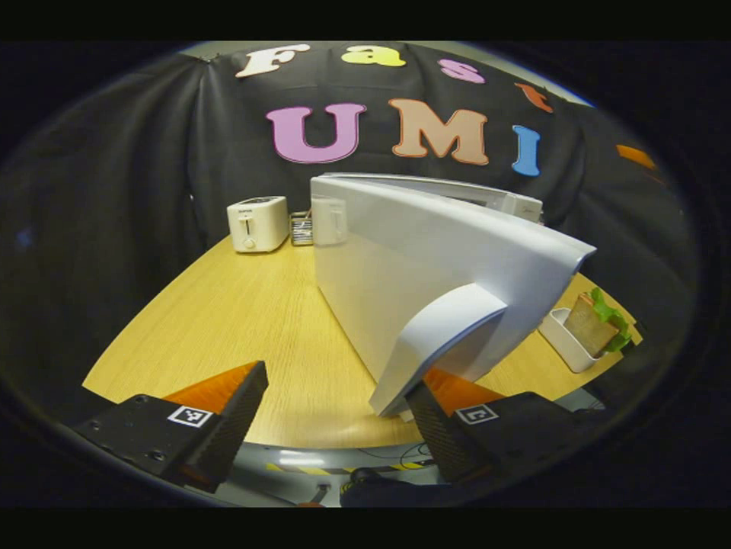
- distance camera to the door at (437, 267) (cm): 12.9
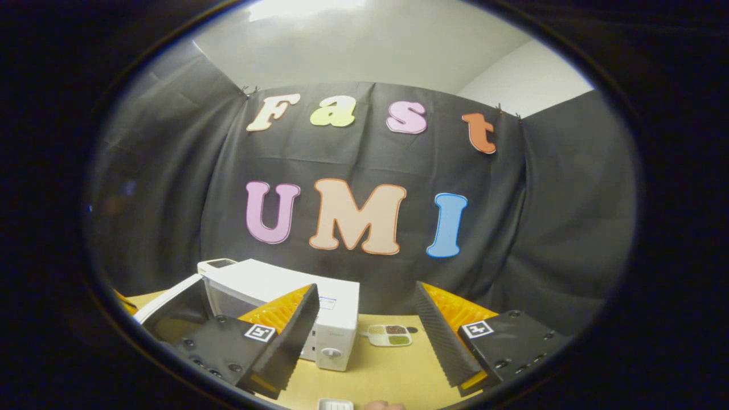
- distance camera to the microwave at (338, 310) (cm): 34.7
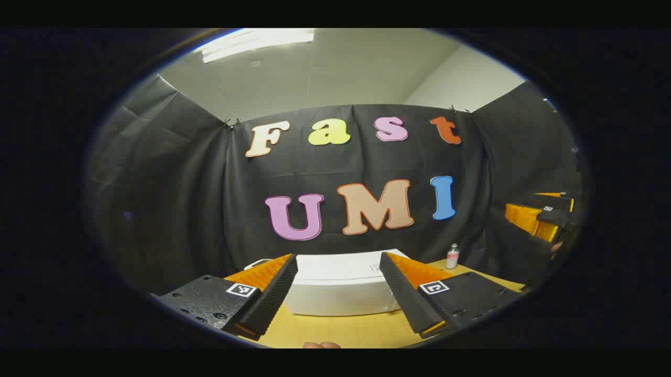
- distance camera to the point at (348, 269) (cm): 46.2
